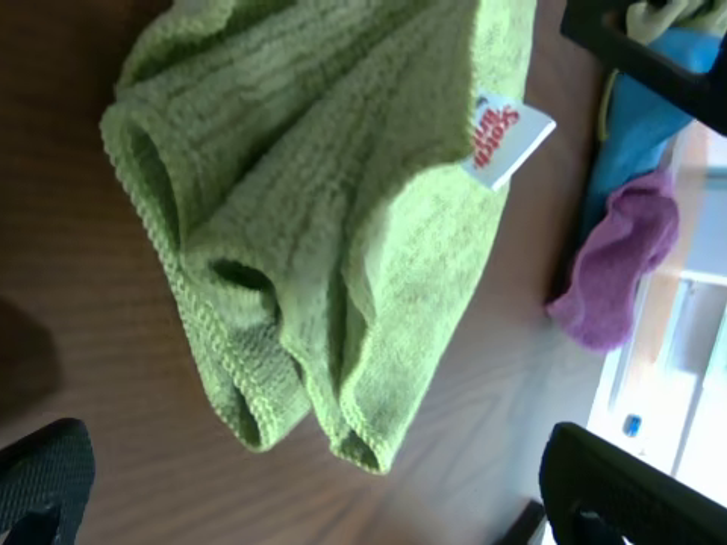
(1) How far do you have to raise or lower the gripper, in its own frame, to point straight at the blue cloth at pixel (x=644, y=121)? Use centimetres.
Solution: Relative to where the jaws point in the wrist view, the blue cloth is 0.8 cm up.
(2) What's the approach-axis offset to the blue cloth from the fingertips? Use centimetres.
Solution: Only counting the approach direction, the blue cloth is forward of the fingertip plane by 34.9 cm.
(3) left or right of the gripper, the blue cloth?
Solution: Horizontally, the blue cloth is offset from the gripper to the right.
